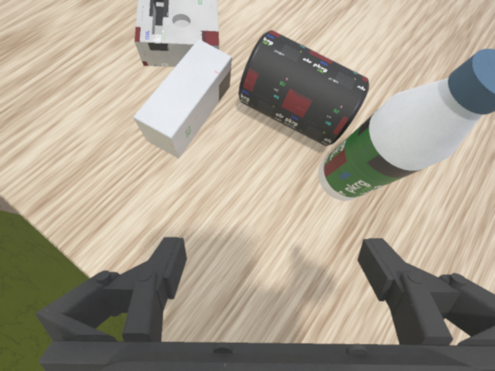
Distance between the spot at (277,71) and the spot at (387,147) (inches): 4.5 in
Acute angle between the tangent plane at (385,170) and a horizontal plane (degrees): 90°
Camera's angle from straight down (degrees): 18°
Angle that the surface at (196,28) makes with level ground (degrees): 0°
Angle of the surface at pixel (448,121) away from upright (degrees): 25°
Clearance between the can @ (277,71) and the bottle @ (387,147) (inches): 0.2 in
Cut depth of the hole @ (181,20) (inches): 0.3 in
